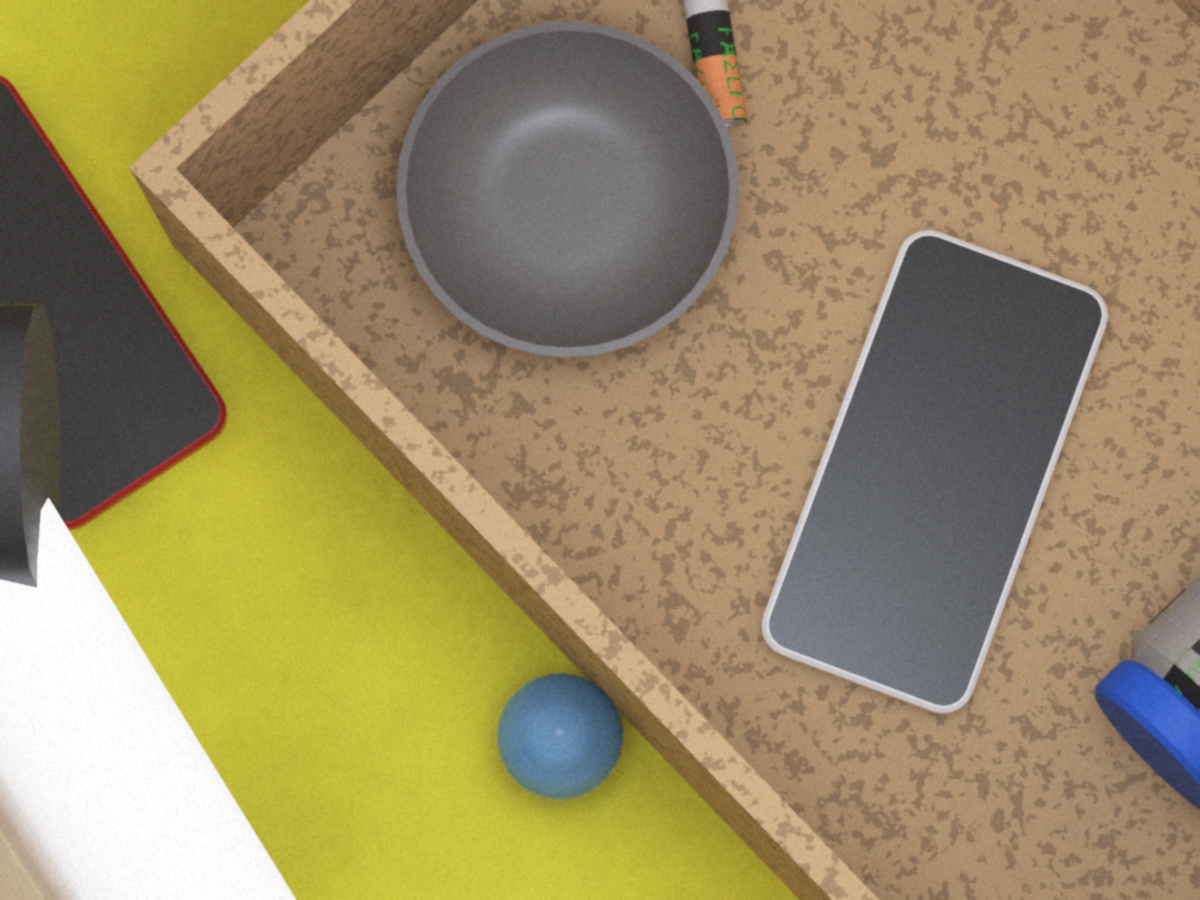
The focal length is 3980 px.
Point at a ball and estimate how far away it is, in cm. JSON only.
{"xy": [560, 736], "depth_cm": 122.6}
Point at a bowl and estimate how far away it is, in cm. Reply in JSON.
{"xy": [567, 189], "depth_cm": 128.4}
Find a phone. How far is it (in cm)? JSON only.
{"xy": [934, 472], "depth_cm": 126.6}
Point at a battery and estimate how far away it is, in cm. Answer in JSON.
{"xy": [716, 57], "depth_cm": 127.9}
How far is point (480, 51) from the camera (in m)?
1.27
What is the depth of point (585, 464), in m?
1.27
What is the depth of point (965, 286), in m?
1.27
